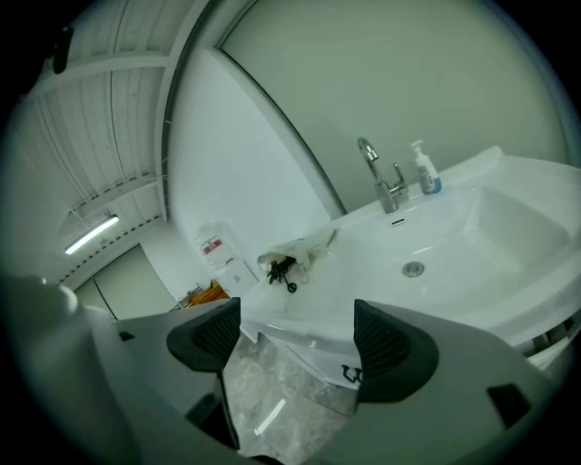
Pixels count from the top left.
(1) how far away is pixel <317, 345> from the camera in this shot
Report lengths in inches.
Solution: 7.4 in.
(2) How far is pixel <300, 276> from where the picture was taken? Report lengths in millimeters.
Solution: 421 mm.
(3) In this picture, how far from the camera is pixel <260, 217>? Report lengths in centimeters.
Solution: 89.6 cm.
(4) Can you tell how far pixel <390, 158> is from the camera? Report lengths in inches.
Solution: 19.1 in.
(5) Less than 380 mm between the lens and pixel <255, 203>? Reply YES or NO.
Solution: NO.
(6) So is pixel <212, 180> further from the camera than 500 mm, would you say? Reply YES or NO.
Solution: YES.
